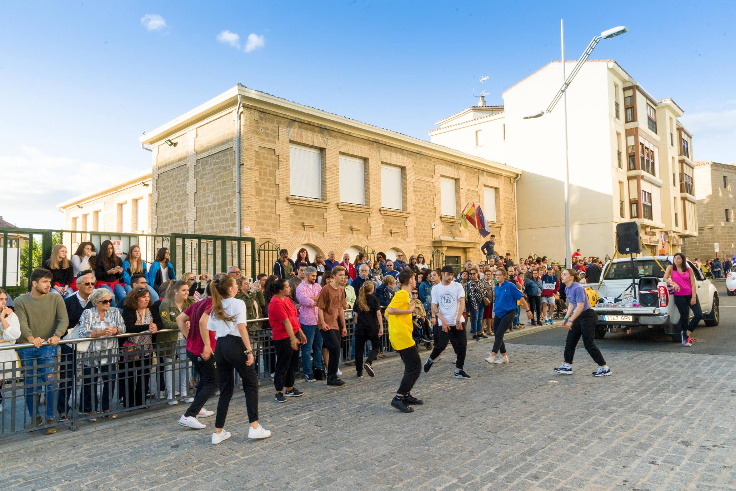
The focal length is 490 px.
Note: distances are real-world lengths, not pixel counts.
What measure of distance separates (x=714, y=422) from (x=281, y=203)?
42.4 ft

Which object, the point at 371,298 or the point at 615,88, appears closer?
the point at 371,298

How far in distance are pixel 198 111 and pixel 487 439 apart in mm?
14866

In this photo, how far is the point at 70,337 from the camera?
5.88 m

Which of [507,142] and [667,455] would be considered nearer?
[667,455]

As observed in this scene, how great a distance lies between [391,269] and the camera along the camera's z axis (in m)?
13.1

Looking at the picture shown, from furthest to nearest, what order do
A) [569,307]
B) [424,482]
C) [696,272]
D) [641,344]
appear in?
[696,272] → [641,344] → [569,307] → [424,482]

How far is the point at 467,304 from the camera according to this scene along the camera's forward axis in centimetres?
1217

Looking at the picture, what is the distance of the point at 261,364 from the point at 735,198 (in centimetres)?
5695

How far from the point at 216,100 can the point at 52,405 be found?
466 inches

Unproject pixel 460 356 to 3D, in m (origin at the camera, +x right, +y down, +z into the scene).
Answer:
(1.45, 1.75, 7.65)

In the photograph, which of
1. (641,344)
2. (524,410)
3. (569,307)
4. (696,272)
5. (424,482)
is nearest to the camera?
(424,482)

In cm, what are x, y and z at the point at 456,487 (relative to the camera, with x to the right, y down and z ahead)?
(68, 185, 371)

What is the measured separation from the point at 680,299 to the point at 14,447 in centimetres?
1139

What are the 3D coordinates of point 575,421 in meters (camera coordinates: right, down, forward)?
(2.23, 1.90, 5.23)

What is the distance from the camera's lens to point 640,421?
518cm

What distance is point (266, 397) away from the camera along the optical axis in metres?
6.79

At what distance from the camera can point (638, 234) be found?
12.0 meters

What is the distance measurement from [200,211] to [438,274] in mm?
9998

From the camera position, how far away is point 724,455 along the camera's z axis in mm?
4223

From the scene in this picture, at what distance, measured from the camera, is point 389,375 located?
7.99 m

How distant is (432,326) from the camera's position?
8.45 metres

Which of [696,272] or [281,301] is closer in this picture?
[281,301]
